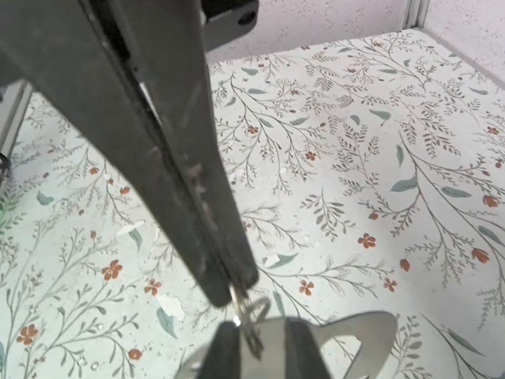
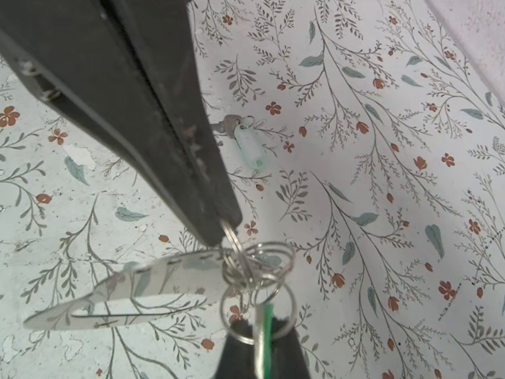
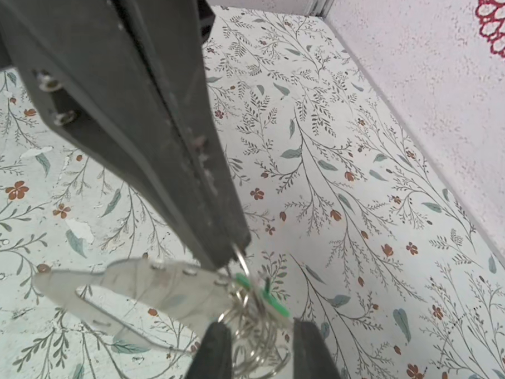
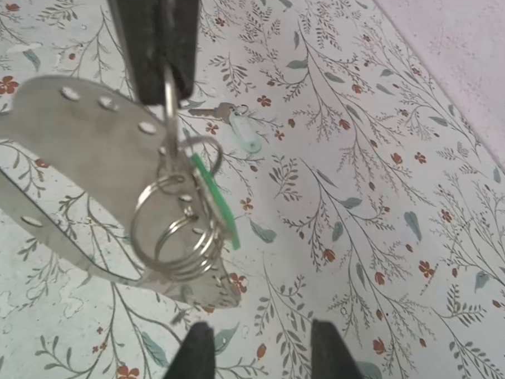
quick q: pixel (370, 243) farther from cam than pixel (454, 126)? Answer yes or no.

No

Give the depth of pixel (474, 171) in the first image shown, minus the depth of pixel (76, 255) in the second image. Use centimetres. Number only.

13.2

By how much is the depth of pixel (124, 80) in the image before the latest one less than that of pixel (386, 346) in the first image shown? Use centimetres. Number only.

22.5

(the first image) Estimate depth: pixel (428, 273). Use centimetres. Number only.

35.6

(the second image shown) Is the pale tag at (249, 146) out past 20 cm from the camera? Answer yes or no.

Yes

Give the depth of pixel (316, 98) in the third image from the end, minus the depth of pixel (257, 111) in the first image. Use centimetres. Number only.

-11.7

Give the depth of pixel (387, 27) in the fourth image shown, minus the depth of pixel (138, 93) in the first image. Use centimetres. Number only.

52.3

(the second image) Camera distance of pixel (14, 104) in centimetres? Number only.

33.5

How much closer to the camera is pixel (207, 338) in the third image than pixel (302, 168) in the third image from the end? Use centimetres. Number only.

28.9

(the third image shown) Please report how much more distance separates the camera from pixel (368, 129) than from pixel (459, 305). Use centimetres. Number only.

14.1

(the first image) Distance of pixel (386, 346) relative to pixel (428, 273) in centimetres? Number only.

8.5

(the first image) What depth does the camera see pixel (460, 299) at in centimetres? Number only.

33.9

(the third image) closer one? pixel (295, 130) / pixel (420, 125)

pixel (295, 130)

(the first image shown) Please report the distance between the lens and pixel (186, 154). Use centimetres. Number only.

8.3

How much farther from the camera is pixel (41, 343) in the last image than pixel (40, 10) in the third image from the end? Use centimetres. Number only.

18.4

